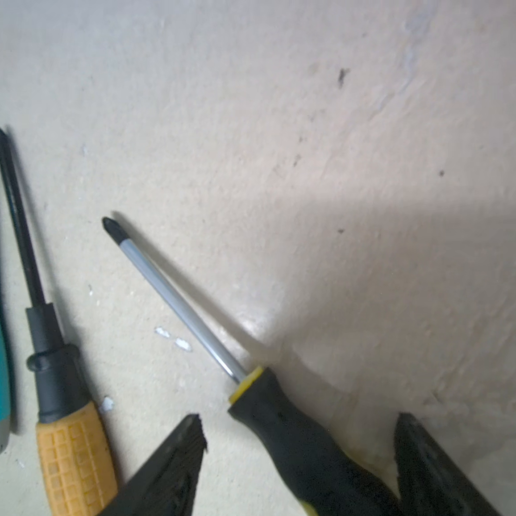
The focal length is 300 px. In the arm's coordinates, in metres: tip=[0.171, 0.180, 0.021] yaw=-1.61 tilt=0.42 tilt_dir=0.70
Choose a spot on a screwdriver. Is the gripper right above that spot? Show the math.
Screwdriver: pixel (349, 503)
Spot straight below the gripper: (295, 436)
Error right in the image ≈ 0.017 m
Error up in the image ≈ -0.012 m
Image right, in the arm's axes = (cos(yaw), sin(yaw)) = (cos(-1.61), sin(-1.61)) = (-0.039, -0.999)
Image up, in the arm's axes = (-sin(yaw), cos(yaw)) = (0.999, -0.039)
Move = error right × image right + error up × image up = 0.017 × (-0.039, -0.999) + (-0.012) × (0.999, -0.039) = (-0.013, -0.017) m
Goal = tip + move = (0.171, 0.180) + (-0.013, -0.017) = (0.158, 0.163) m
Length of the move = √((-0.013)² + (-0.017)²) = 0.021 m
Lined up (within 0.02 m)? 0.021 ≥ 0.02, so no
